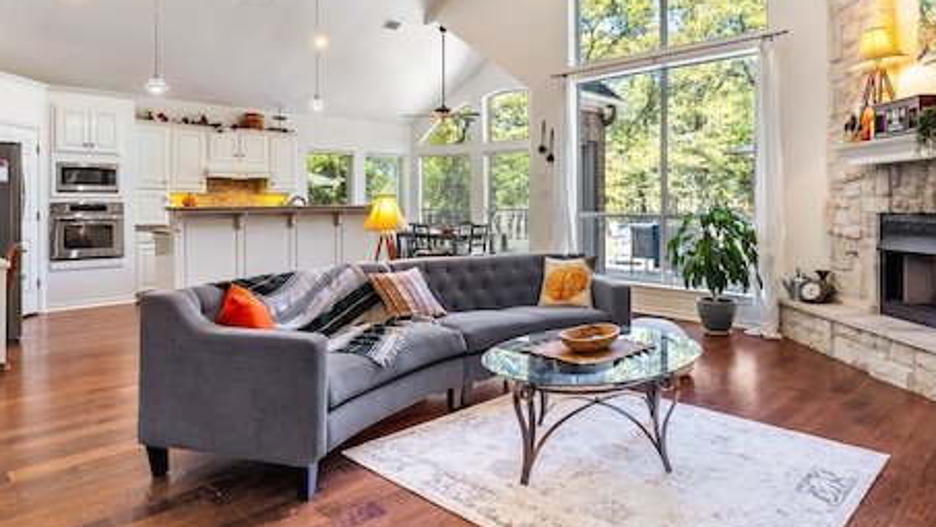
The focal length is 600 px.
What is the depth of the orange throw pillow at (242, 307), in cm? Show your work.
Opposite edges: (217, 320), (274, 320)
Actual span ≈ 26.0 cm
Apparent span = 274 − 217 = 57 px
Distance = focal length × actual span ÷ apparent span = 600 × 26.0 ÷ 57 = 273.7 cm
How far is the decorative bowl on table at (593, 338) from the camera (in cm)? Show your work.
Opposite edges: (560, 340), (619, 332)
Actual span ≈ 27.0 cm
Apparent span = √((619 − 560)² + (340 − 332)²) = 60 px
Distance = focal length × actual span ÷ apparent span = 600 × 27.0 ÷ 60 = 270.0 cm
